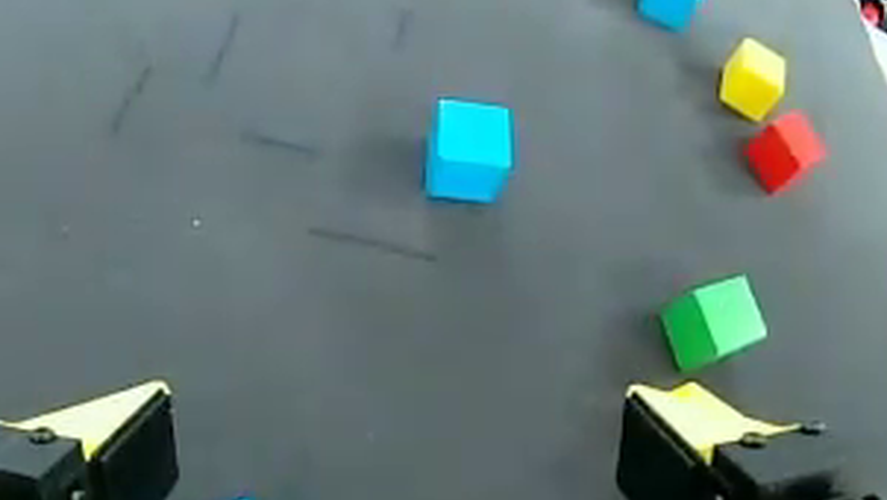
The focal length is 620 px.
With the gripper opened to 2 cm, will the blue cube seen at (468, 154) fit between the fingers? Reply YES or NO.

NO

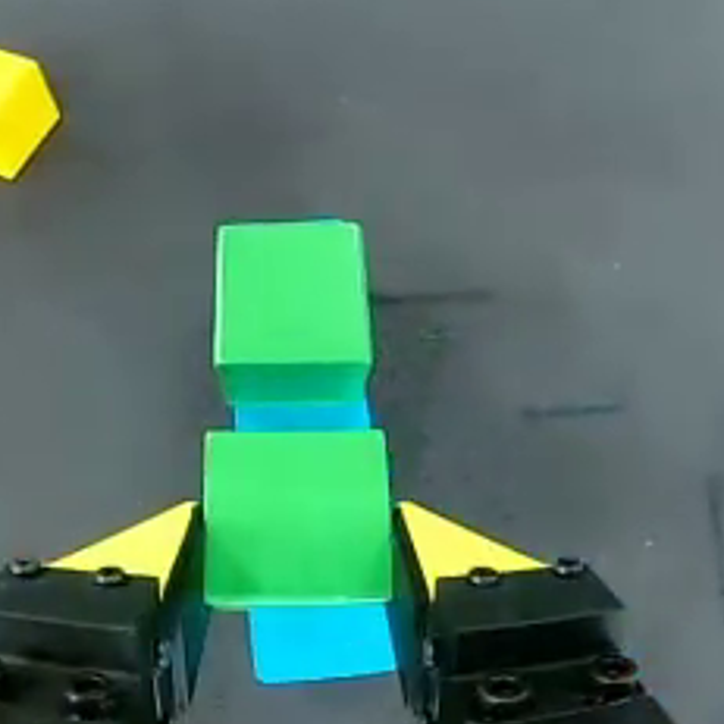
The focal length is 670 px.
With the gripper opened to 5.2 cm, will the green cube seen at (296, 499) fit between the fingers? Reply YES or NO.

YES

